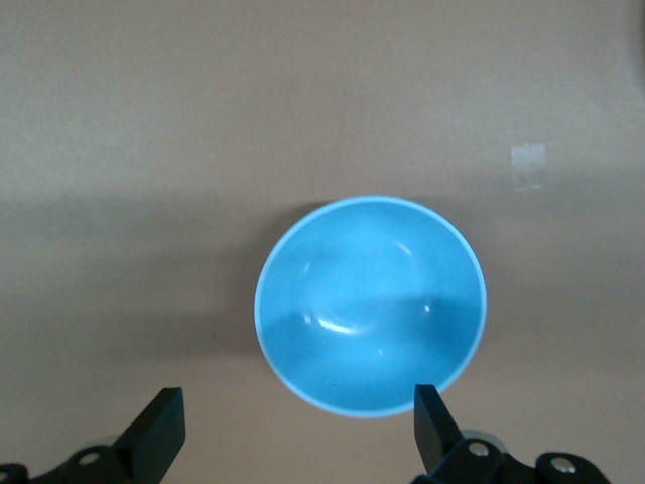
(1) I want to know how far the surface at 547,244 is from the camera. Answer in centimeters. Format: JSON
Solution: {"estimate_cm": 27.8}
(2) does the camera sit more than 14 cm from the surface at 339,388
Format: JSON
Solution: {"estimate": true}
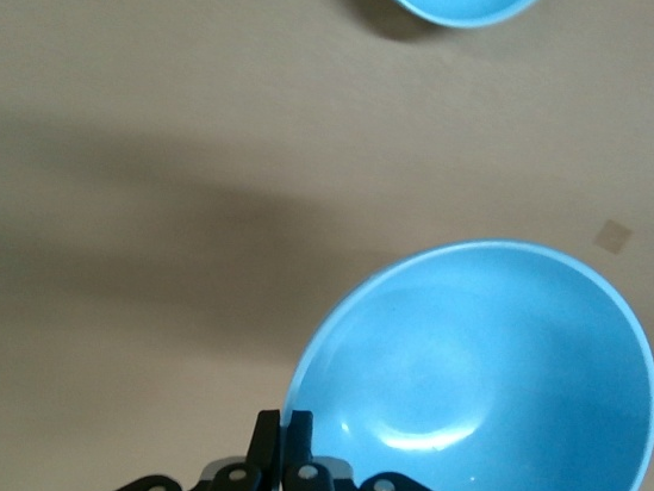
(3) I want to know how far the surface at 478,143 is from the camera. Answer in centimeters. Format: JSON
Solution: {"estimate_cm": 36.0}
(4) does the camera sit more than 24 cm from the surface at 524,66
Format: JSON
Solution: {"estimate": true}
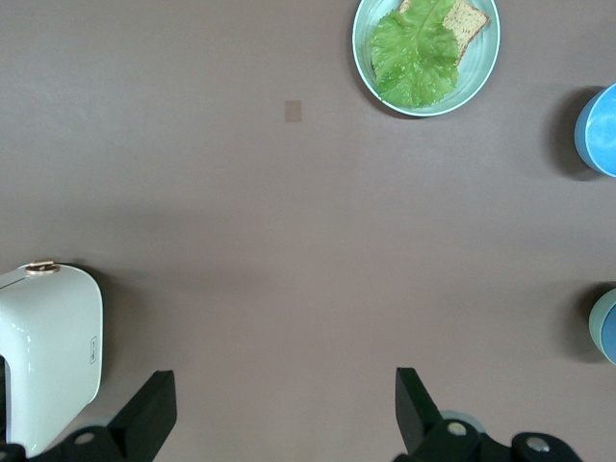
(5) I want to know how far the surface at 176,287 is from the camera. Answer in centimeters. Format: JSON
Solution: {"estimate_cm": 57.1}
(6) does the camera sit more than 23 cm from the surface at 408,182
Format: JSON
Solution: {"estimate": true}
